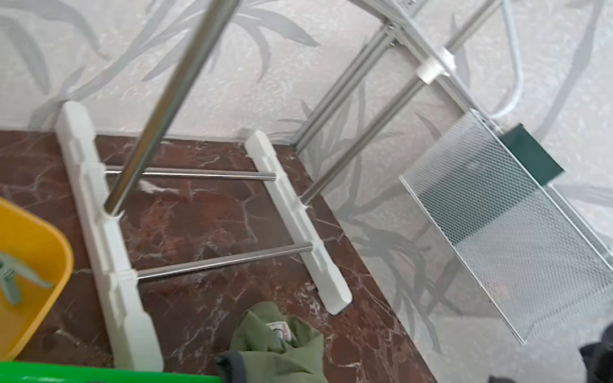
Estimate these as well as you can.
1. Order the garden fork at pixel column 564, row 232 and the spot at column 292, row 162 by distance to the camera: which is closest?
No garden fork in this image.
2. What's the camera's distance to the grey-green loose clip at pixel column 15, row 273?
39.7 centimeters.
